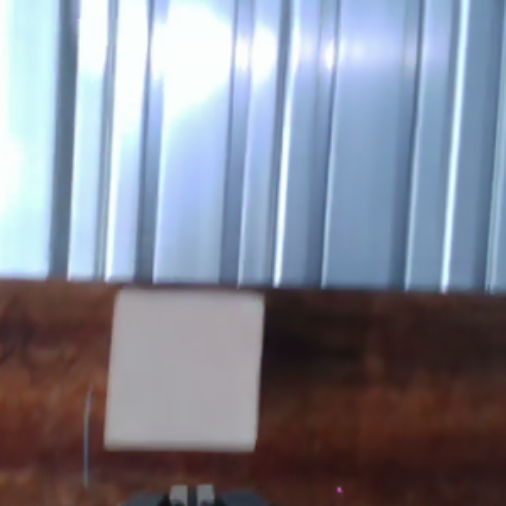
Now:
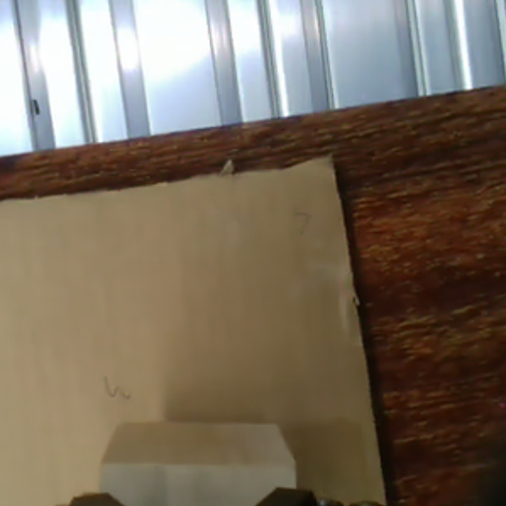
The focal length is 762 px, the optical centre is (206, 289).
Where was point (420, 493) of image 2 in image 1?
out of view
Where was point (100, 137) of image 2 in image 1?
out of view
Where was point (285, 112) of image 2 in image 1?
out of view
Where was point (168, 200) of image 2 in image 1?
out of view
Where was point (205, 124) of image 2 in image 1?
out of view
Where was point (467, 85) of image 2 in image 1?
out of view
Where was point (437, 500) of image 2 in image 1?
out of view
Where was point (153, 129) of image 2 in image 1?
out of view
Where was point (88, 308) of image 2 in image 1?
out of view
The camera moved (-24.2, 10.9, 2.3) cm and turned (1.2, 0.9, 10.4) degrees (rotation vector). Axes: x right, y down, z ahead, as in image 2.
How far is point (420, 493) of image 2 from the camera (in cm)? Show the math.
Same point in image 1: out of view, so can't triangulate
Estimated depth ≈ 32.5 cm
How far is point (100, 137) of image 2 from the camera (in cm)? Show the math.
Same point in image 1: out of view, so can't triangulate
Estimated depth ≈ 31.9 cm
